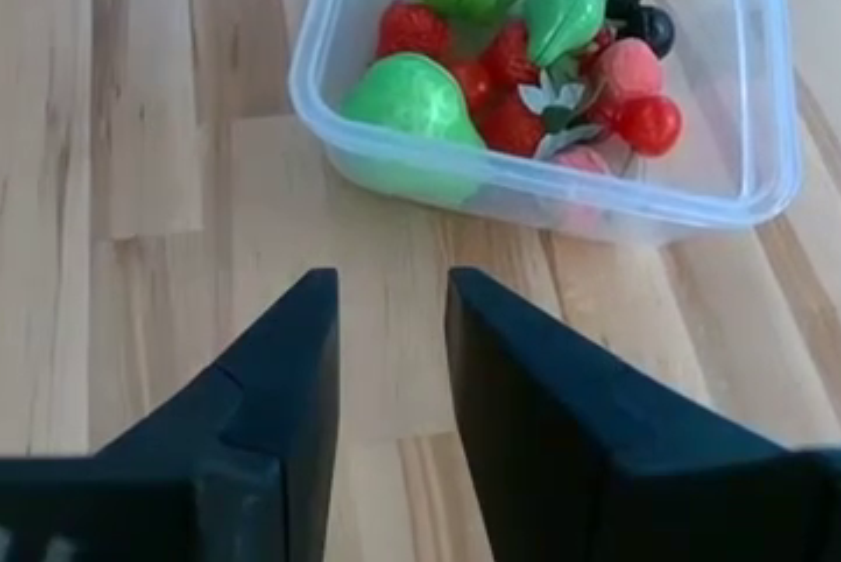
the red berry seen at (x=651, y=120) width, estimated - 2.6cm
